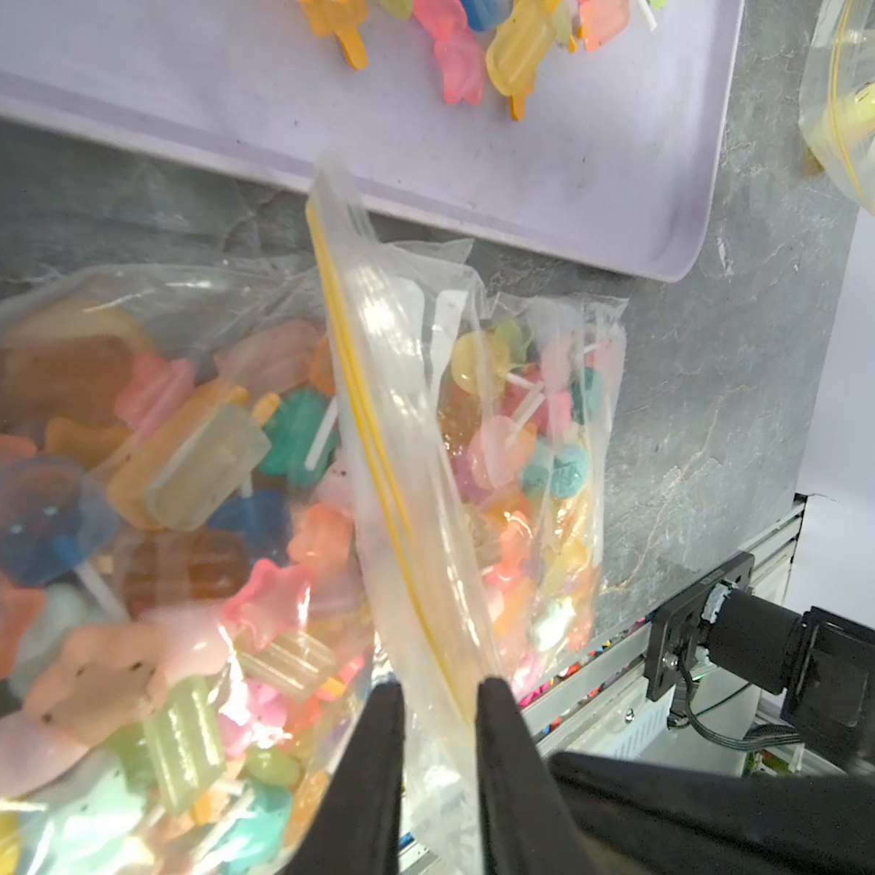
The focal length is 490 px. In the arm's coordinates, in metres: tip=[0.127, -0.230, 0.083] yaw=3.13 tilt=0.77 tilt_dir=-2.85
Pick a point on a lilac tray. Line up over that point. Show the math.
Lilac tray: at (212, 83)
Going straight down, the gripper lands at: (319, 614)
Error right in the image ≈ -0.005 m
Error up in the image ≈ 0.114 m
Image right, in the arm's axes = (cos(yaw), sin(yaw)) = (cos(3.13), sin(3.13)) = (-1.000, 0.012)
Image up, in the arm's axes = (-sin(yaw), cos(yaw)) = (-0.012, -1.000)
Move = error right × image right + error up × image up = -0.005 × (-1.000, 0.012) + 0.114 × (-0.012, -1.000) = (0.004, -0.114) m
Target = tip + move = (0.127, -0.230) + (0.004, -0.114) = (0.131, -0.344) m
Distance to move = √(0.004² + (-0.114)²) = 0.114 m
Lined up to begin with (within 0.02 m)? 0.114 ≥ 0.02, so no
